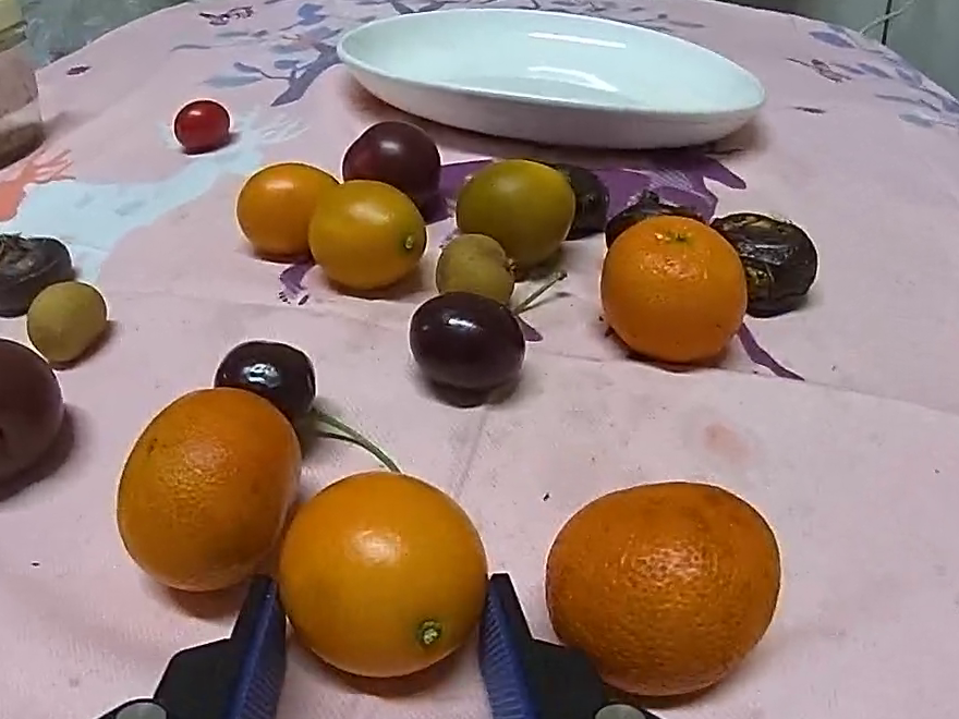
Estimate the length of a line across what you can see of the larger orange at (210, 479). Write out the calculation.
True size ~ 4.3 cm
Endpoints: (174, 590), (241, 389)
Apparent size = sqrt((241 - 174)**2 + (590 - 389)**2) = 212 px
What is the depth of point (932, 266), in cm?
22.0
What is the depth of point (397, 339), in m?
0.200
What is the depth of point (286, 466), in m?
0.130
